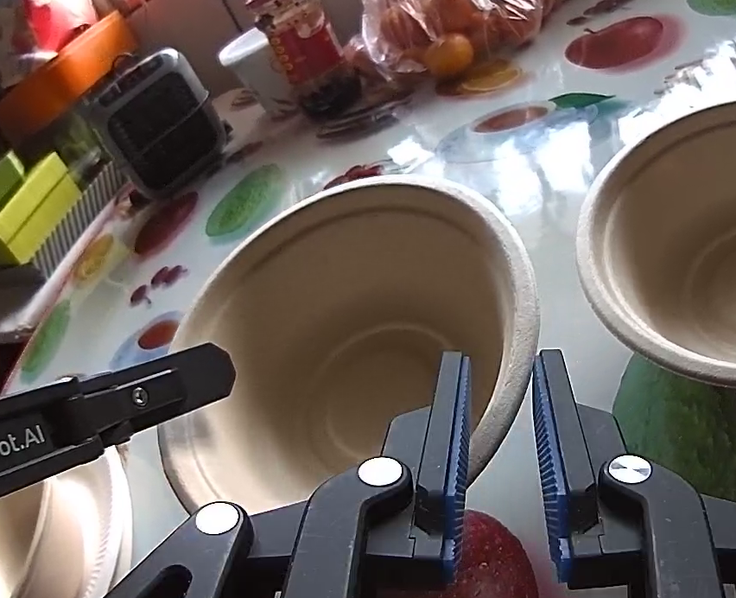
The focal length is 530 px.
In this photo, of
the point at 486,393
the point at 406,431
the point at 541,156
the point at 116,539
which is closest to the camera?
the point at 406,431

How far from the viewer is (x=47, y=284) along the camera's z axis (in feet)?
2.010

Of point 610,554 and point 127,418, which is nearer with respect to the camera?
point 610,554

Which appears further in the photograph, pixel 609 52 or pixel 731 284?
pixel 609 52

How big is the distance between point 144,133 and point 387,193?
1.336 ft

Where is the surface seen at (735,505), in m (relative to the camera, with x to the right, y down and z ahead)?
(0.056, 0.036, 0.066)

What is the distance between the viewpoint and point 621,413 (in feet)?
0.562

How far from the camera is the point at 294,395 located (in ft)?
0.664

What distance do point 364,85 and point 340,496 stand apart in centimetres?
46.6

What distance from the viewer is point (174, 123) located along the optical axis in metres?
0.500

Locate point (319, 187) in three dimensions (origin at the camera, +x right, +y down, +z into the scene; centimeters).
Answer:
(-3.8, -8.2, 39.0)

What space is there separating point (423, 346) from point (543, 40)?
0.344 metres

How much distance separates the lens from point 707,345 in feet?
0.532

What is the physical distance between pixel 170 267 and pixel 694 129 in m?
0.390

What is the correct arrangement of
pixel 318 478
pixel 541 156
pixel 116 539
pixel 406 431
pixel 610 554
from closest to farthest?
pixel 610 554 < pixel 406 431 < pixel 318 478 < pixel 116 539 < pixel 541 156

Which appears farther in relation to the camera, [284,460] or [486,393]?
[284,460]

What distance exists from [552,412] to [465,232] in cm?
8.1

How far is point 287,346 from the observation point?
206 mm

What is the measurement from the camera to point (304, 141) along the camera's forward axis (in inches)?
18.37

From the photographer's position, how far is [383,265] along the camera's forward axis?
19.3cm

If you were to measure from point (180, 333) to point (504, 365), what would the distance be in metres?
0.124

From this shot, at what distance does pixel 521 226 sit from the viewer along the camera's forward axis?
26.1cm

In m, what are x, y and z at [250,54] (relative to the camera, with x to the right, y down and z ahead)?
(-0.127, -0.236, 0.485)
